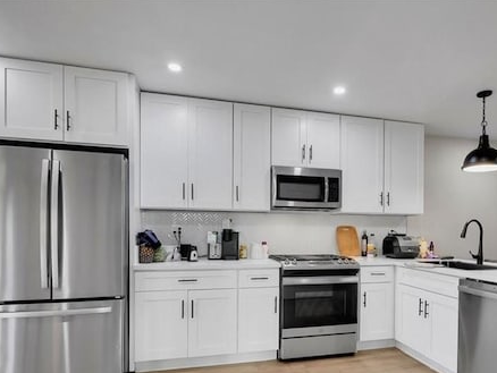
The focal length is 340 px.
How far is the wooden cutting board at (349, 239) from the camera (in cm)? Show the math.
Edge pixels: (348, 225), (348, 257)
Real size ≈ 38.4 cm
Size in pixels = 257 − 225 = 32 px
Depth = focal length × real size ÷ size in pixels = 340 × 38.4 ÷ 32 = 408.0 cm
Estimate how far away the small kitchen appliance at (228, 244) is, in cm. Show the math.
Edge pixels: (230, 228), (230, 259)
Real size ≈ 31.8 cm
Size in pixels = 259 − 228 = 31 px
Depth = focal length × real size ÷ size in pixels = 340 × 31.8 ÷ 31 = 348.8 cm
